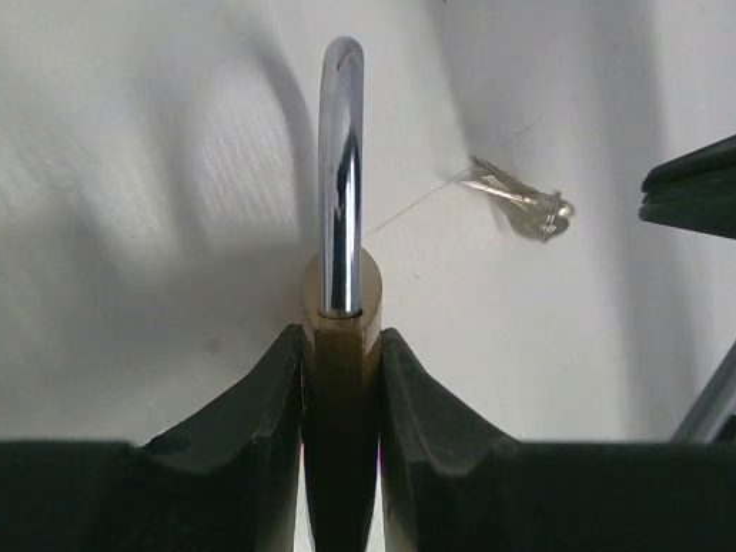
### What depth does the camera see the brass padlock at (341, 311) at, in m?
0.095 meters

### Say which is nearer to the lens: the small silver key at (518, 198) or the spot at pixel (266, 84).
the spot at pixel (266, 84)

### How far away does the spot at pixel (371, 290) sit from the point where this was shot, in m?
0.109 meters

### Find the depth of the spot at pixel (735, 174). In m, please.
0.142 meters

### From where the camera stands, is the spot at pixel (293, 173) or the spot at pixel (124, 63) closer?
the spot at pixel (124, 63)

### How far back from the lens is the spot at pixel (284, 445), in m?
0.086 meters

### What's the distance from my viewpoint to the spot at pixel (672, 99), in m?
0.287 meters

